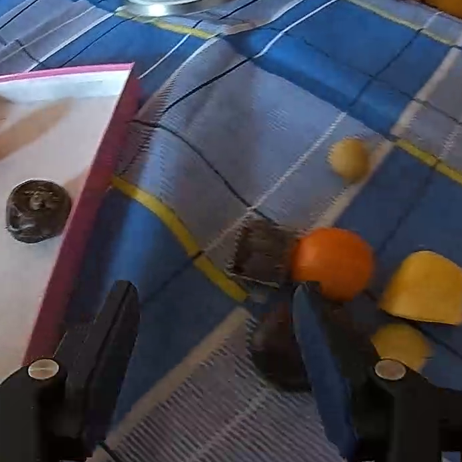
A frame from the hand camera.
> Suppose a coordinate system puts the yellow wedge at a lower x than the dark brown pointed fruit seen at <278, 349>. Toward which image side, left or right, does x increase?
Left.
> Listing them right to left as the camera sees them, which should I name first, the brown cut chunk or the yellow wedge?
The yellow wedge.
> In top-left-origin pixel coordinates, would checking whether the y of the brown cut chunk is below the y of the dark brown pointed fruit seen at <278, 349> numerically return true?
Yes.
